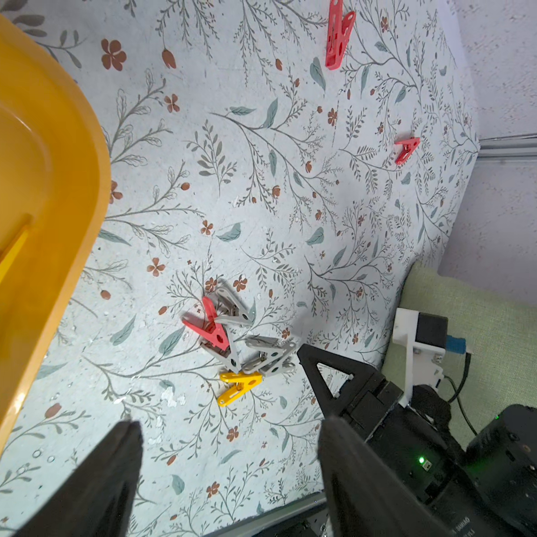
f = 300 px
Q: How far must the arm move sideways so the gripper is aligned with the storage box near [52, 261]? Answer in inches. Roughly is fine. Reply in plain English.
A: Best guess: 4 in left.
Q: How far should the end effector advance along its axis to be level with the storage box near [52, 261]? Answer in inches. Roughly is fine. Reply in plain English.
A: 3 in.
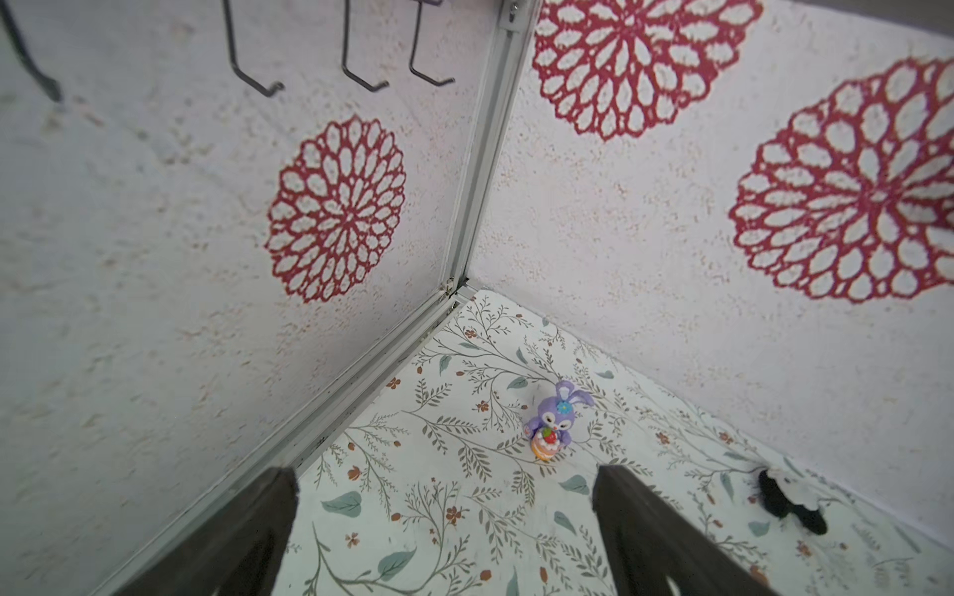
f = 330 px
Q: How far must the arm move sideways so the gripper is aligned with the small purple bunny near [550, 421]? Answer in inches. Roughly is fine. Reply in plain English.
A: Best guess: 4 in right.
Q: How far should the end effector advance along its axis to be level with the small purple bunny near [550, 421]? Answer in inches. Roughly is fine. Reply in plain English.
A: 7 in.
